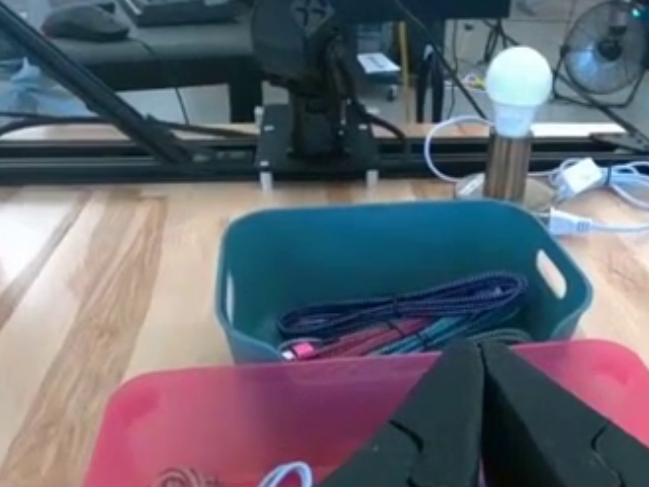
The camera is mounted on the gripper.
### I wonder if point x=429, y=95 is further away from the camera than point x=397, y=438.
Yes

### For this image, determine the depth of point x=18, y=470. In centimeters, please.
34.7 centimeters

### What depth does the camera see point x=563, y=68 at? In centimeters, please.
330.6 centimeters

